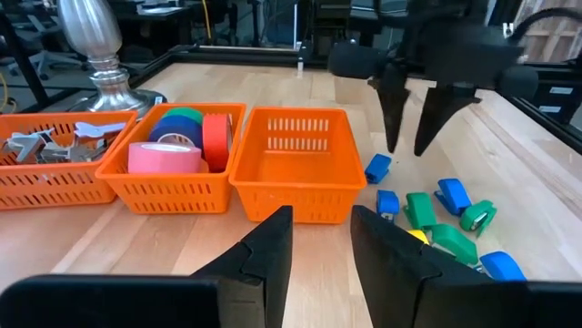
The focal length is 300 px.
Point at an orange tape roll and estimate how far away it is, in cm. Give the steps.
Pixel: (216, 130)
Opposite edges: (203, 143), (231, 143)
Span in pixels = 231 - 203 = 28 px
Real span: about 3.0 cm
Depth = focal length * real span / span in pixels = 300 * 3.0 / 28 = 32.1 cm
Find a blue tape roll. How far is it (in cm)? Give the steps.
Pixel: (176, 124)
Opposite edges: (154, 126), (201, 134)
Span in pixels = sqrt((201 - 154)^2 + (134 - 126)^2) = 48 px
Real span: about 5.0 cm
Depth = focal length * real span / span in pixels = 300 * 5.0 / 48 = 31.2 cm
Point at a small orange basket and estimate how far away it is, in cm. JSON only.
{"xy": [297, 169], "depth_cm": 36.3}
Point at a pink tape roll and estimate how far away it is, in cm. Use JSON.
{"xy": [156, 158], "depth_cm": 26.1}
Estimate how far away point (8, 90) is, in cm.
266.0
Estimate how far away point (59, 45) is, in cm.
272.6
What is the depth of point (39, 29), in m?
2.481
